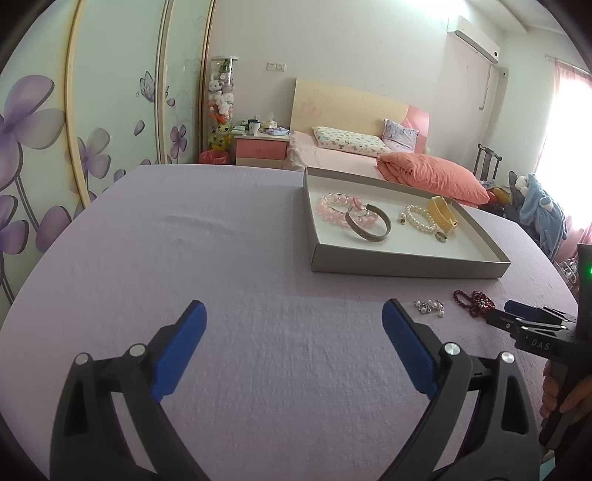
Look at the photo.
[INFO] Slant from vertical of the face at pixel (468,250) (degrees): 88°
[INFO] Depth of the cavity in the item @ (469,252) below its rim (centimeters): 3.3 centimeters
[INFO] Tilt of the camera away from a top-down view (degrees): 53°
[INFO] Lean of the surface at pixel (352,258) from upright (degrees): 2°
